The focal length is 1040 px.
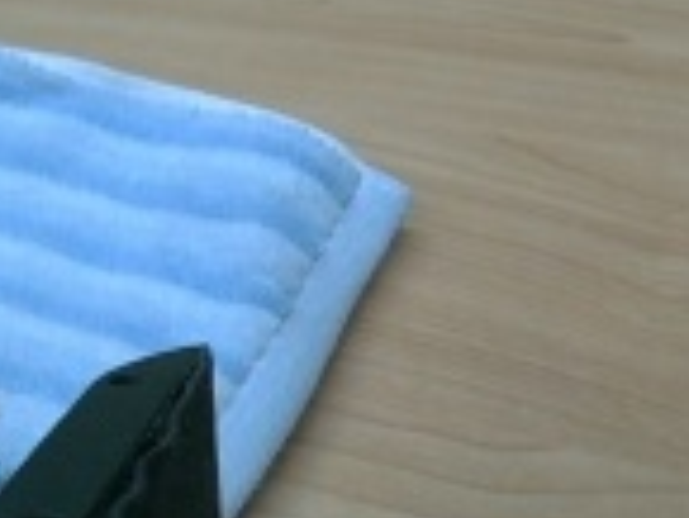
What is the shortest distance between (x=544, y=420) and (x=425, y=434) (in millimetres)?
24

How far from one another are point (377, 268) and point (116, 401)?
5.99 inches

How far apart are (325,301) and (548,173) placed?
3.03 inches

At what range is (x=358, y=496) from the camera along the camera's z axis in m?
0.19

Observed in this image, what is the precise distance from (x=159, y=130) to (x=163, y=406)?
0.545 ft

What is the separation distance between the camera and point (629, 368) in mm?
211

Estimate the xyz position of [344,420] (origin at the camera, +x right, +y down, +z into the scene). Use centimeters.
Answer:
(0.0, 3.2, 20.6)

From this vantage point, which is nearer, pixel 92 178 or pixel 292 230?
pixel 292 230

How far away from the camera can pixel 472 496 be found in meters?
0.19

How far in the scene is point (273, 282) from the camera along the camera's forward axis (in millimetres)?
210

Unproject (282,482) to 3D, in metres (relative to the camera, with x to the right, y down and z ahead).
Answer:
(-0.011, 0.043, 0.196)

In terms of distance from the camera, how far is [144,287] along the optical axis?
215 mm

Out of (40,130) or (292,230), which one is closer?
(292,230)

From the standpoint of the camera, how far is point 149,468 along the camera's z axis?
81 mm

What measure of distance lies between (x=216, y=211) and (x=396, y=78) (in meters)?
0.09

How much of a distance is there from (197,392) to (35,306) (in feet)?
0.42

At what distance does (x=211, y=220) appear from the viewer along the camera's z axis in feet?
0.73

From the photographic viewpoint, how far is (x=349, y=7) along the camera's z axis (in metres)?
0.33

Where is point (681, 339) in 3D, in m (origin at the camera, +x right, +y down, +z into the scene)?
(0.072, 0.017, 0.215)

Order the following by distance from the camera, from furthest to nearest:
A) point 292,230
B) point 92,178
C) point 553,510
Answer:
point 92,178 → point 292,230 → point 553,510

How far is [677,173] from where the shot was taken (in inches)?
10.07

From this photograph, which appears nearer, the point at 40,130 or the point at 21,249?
the point at 21,249

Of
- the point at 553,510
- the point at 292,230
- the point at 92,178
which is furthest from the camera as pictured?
the point at 92,178
